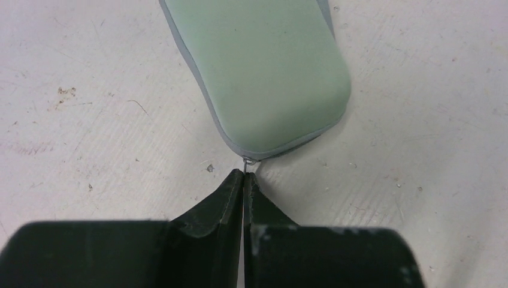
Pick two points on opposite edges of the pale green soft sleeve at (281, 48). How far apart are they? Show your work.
True size ≈ 6.5 cm
Opposite edges: (202, 85), (328, 27)
Size in the image = √((328 - 202)² + (85 - 27)²) = 139 px
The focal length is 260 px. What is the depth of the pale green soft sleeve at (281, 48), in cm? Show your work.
Distance = focal length · true size / size in the image = 260 · 6.5 / 139 = 12.2 cm
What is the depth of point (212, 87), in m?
0.117
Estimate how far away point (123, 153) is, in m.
0.177
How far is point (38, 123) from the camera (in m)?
0.192
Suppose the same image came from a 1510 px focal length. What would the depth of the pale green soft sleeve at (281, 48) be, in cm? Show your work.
Distance = focal length · true size / size in the image = 1510 · 6.5 / 139 = 70.6 cm
